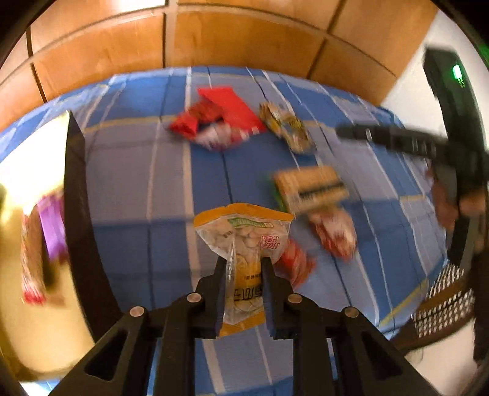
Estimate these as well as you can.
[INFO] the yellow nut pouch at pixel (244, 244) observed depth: 10 centimetres
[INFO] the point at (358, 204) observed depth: 22 centimetres
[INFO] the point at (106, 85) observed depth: 24 centimetres
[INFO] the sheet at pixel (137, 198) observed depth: 16 centimetres
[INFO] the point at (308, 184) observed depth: 19 centimetres
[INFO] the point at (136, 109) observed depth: 22 centimetres
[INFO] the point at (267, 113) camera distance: 22 centimetres
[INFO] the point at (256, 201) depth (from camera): 19 centimetres
